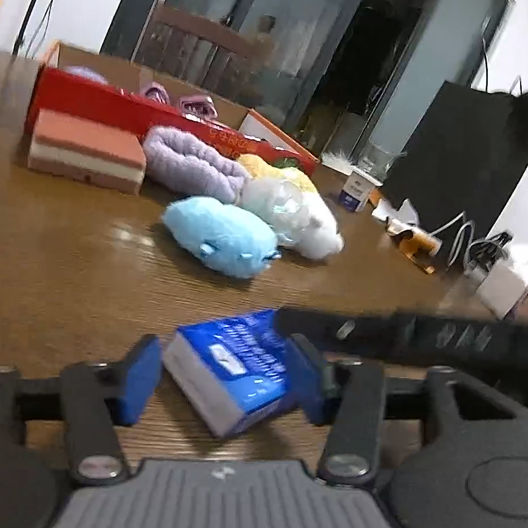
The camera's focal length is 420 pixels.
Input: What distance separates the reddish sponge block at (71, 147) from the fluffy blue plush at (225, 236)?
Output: 14.6 cm
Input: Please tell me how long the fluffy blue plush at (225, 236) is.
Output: 8.6 cm
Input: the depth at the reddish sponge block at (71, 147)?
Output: 32.0 cm
